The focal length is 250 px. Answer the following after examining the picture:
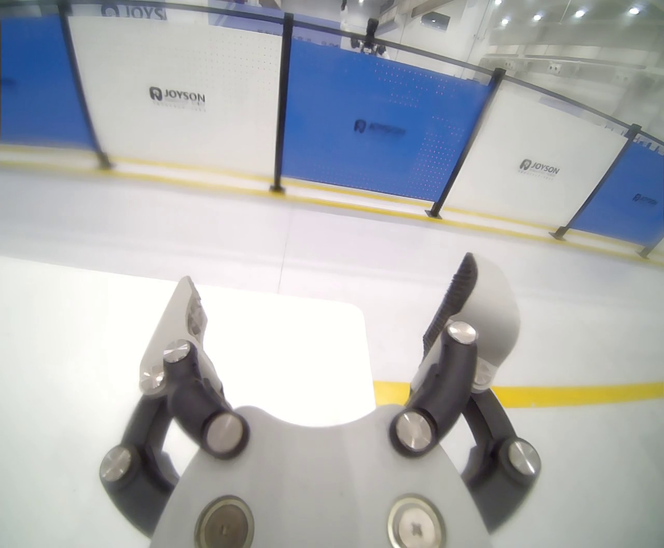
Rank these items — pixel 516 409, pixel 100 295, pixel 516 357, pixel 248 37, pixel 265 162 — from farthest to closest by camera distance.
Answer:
pixel 265 162, pixel 248 37, pixel 516 357, pixel 516 409, pixel 100 295

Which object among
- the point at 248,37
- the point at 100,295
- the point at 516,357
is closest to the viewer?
the point at 100,295

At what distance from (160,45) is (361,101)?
135.9 cm

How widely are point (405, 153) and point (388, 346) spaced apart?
5.057 feet

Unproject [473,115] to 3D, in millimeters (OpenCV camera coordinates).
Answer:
(1092, -1112, 1816)

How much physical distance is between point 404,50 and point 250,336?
202.4 cm

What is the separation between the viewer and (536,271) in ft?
6.137

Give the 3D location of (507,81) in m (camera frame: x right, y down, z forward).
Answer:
(1.284, -1.303, 1.677)

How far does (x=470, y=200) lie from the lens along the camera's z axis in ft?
7.502

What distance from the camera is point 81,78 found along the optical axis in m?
1.551

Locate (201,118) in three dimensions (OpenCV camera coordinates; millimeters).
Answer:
(-935, -1062, 1770)

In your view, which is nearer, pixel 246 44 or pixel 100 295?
pixel 100 295

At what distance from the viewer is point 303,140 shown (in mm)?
1890

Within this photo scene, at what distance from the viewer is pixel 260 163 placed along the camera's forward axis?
2.000 m

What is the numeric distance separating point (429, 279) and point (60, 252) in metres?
2.129

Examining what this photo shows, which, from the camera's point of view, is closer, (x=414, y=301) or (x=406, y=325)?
(x=406, y=325)

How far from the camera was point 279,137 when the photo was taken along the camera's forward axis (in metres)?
1.872

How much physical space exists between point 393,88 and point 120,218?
201.4cm

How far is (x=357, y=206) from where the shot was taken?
2.055 meters

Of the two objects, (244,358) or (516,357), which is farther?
(516,357)

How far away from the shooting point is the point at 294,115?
1780mm

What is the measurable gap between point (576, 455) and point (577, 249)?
2138mm

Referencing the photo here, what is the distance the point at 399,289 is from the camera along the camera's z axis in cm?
147.6
